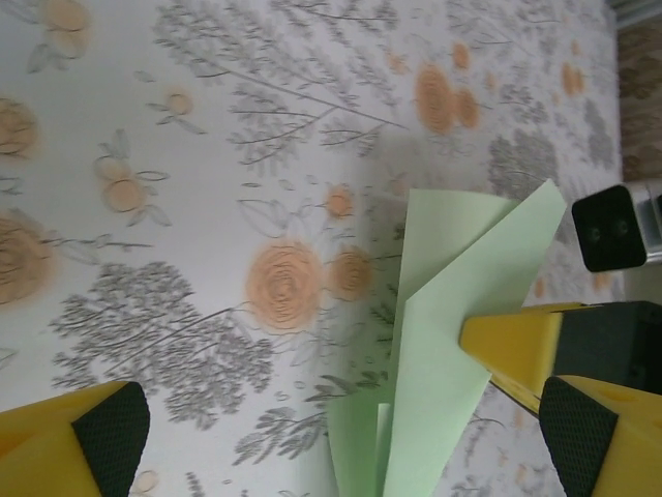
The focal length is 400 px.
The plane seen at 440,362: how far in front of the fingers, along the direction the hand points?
Roughly 2.8 inches.
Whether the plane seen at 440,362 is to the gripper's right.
Yes.
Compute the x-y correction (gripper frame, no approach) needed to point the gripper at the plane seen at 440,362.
Right by 1.8 inches, then down by 2.1 inches.
